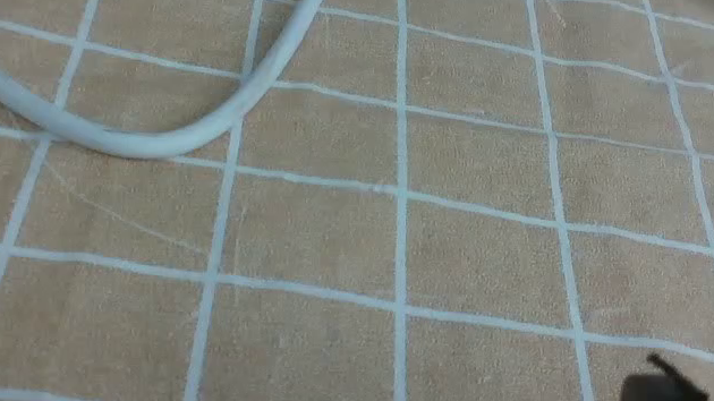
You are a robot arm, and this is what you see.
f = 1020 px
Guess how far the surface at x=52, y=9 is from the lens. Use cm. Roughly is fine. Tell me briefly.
Somewhere near 29 cm.
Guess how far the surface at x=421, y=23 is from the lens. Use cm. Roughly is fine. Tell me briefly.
Somewhere near 34 cm.
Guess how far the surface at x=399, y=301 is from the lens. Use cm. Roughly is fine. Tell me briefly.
Somewhere near 25 cm.
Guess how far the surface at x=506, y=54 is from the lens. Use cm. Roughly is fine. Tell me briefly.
Somewhere near 34 cm.
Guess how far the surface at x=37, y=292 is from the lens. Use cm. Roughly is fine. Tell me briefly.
Somewhere near 23 cm.
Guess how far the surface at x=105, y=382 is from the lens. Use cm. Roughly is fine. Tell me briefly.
Somewhere near 21 cm.
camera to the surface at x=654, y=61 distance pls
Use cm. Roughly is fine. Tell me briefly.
Roughly 36 cm.
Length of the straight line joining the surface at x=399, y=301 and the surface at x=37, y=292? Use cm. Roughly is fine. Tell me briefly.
Approximately 8 cm.
